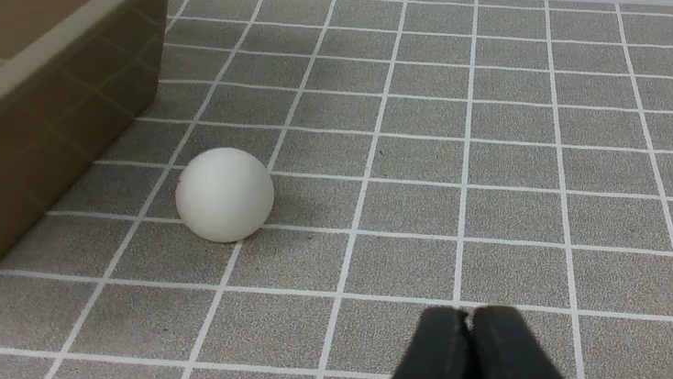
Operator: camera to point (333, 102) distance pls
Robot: 18.0 in.
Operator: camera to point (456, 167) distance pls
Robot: 15.9 in.
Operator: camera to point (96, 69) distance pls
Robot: 14.9 in.
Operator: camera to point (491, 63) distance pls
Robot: 18.9 in.
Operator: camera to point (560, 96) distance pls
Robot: 17.6 in.
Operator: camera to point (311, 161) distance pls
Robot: 16.5 in.
